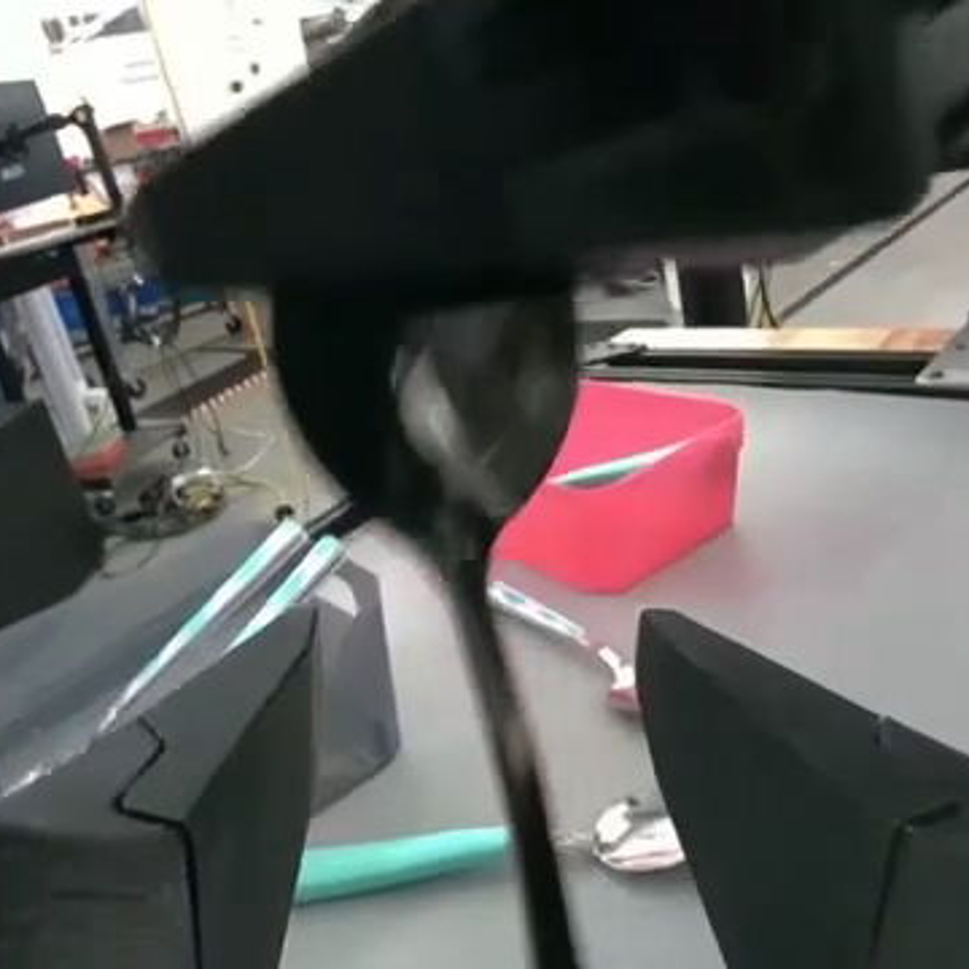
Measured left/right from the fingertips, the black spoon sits 0.8 cm left.
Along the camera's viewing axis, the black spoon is 9.7 cm out.
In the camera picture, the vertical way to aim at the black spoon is up.
